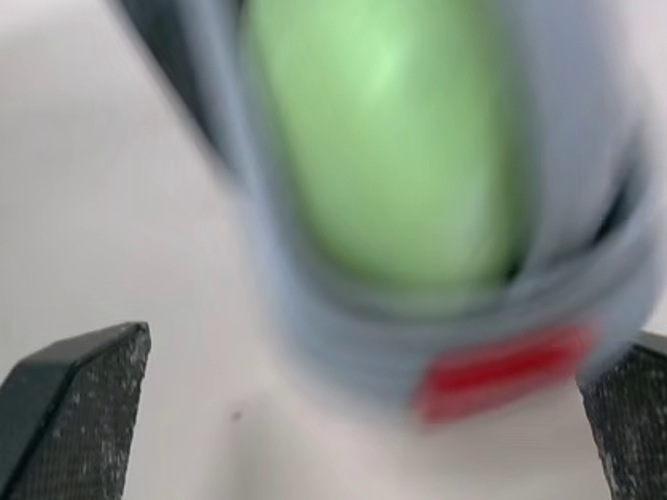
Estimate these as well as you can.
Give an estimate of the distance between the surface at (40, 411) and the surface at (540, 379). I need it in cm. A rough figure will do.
6cm
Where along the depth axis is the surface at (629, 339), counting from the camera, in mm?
84mm
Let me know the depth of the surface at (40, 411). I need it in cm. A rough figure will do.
6cm
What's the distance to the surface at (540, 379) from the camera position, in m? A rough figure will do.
0.08m
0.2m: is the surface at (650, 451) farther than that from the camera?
No
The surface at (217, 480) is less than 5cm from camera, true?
No
